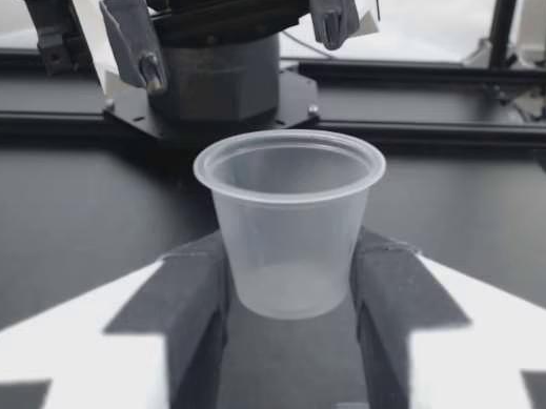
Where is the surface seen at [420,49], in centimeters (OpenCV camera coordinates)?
(18.6, -19.6, 84.5)

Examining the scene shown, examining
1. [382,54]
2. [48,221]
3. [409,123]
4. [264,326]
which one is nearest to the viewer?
[264,326]

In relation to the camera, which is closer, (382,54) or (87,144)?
(87,144)

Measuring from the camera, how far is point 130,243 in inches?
18.99

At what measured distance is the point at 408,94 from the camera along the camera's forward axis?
28.34 inches

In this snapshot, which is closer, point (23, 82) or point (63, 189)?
point (63, 189)

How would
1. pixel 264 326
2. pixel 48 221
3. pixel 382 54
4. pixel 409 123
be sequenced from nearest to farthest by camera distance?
pixel 264 326
pixel 48 221
pixel 409 123
pixel 382 54

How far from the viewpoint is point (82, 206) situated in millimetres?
525

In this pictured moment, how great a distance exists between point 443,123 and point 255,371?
0.345m

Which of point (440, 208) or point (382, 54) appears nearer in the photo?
point (440, 208)

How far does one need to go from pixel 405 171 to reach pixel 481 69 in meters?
0.246

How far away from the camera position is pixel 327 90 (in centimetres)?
72.4

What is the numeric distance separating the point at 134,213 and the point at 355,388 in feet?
0.761

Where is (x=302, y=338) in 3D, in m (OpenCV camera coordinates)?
(0.018, 0.080, 0.400)

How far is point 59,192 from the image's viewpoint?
21.30 inches

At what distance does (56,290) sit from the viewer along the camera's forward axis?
43.8 centimetres

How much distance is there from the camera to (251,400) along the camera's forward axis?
36.0 centimetres

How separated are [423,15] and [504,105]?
201 millimetres

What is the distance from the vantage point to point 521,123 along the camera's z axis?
633mm

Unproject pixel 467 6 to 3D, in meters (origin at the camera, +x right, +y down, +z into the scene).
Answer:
(0.243, -0.247, 0.831)

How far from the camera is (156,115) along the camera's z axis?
24.13 inches

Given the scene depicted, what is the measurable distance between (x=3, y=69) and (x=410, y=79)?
455mm

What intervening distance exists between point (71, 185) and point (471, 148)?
353mm
